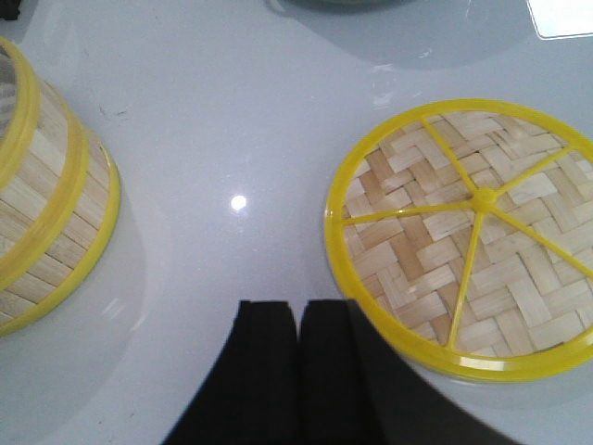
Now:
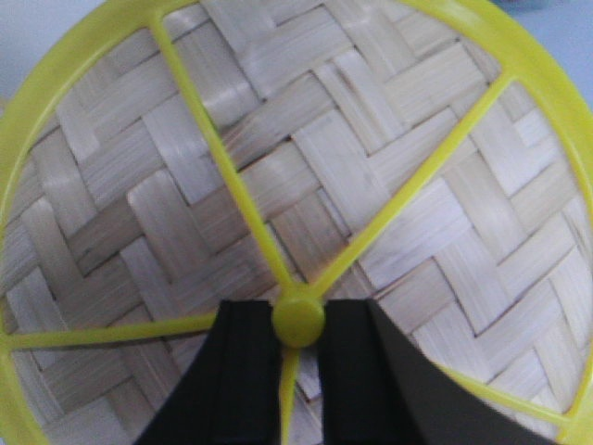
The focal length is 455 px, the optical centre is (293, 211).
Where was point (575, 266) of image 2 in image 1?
out of view
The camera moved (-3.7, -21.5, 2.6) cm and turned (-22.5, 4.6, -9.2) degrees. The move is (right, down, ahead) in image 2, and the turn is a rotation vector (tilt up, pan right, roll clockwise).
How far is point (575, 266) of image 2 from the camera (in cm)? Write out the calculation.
In image 1: out of view, so can't triangulate
Depth ≈ 14.0 cm
